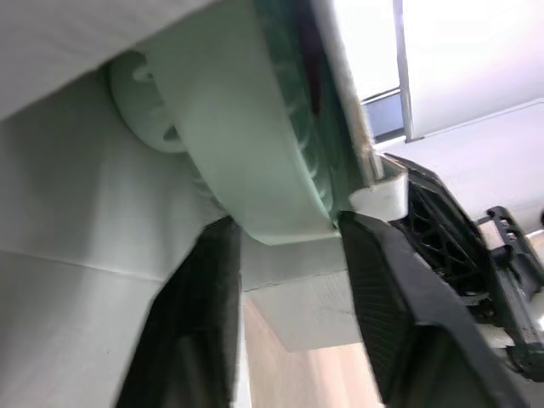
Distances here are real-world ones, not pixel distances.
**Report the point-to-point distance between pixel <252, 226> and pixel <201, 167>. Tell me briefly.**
That's roughly 2.3 centimeters.

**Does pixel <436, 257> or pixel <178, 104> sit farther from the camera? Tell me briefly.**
Pixel <436, 257> sits farther back.

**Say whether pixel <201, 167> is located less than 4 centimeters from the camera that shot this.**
no

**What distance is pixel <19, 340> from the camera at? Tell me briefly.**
6.9 centimeters, roughly.

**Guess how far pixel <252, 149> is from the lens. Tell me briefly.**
About 7.3 centimeters.

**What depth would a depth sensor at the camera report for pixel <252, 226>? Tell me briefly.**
The camera is 9.1 centimeters from pixel <252, 226>.

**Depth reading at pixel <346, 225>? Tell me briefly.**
Looks like 8.6 centimeters.

